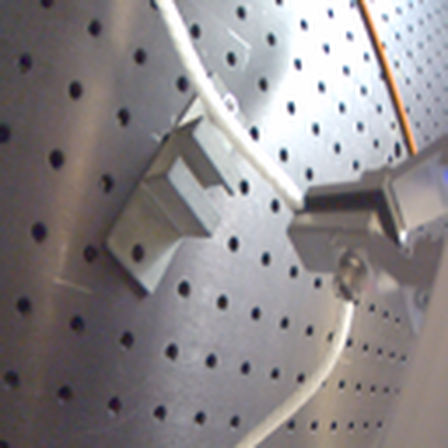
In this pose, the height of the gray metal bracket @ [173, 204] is 3 cm.
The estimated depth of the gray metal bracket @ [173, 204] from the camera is 16 cm.
